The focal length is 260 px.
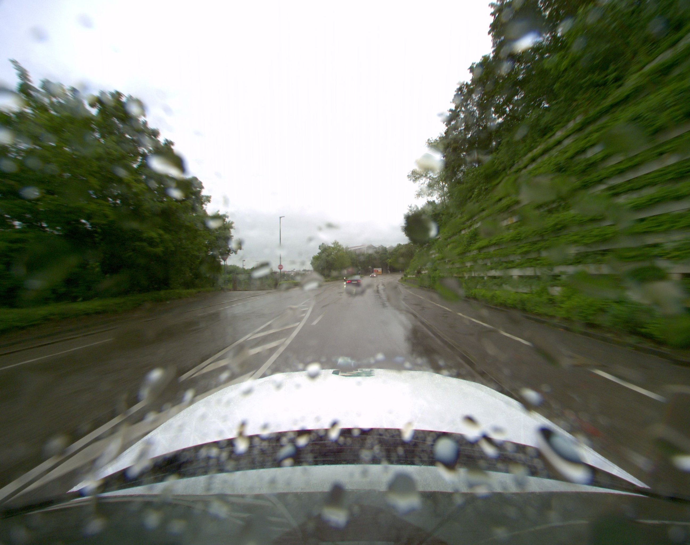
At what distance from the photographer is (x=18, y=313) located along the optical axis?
5897 mm

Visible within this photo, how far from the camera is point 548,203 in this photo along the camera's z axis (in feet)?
29.6

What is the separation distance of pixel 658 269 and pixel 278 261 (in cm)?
2873

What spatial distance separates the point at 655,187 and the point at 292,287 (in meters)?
26.2

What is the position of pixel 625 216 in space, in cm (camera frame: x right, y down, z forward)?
(628, -123, 589)

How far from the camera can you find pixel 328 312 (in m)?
9.70

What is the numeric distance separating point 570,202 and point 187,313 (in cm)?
1336

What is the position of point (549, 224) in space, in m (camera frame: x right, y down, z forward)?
(6.08, -1.41, 7.87)

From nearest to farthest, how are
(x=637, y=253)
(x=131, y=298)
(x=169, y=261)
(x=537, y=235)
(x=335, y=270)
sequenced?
(x=637, y=253), (x=537, y=235), (x=131, y=298), (x=169, y=261), (x=335, y=270)

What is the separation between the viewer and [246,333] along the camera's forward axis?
639 centimetres

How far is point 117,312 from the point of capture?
8.65 meters

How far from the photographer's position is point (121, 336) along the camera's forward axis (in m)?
6.13

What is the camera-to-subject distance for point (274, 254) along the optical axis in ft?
97.3

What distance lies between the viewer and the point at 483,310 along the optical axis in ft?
27.8

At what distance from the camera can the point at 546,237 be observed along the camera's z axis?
7.90 meters

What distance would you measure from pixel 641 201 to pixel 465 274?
962 centimetres

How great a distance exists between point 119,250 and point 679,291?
15.2m

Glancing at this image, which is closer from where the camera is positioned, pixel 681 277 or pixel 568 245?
pixel 681 277

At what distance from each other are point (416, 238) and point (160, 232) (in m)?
30.4

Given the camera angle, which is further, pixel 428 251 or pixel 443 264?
pixel 428 251

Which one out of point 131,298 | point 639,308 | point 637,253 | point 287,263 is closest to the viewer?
point 639,308

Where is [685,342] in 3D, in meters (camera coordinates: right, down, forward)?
(5.20, 1.09, 4.01)

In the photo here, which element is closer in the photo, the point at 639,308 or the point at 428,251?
the point at 639,308
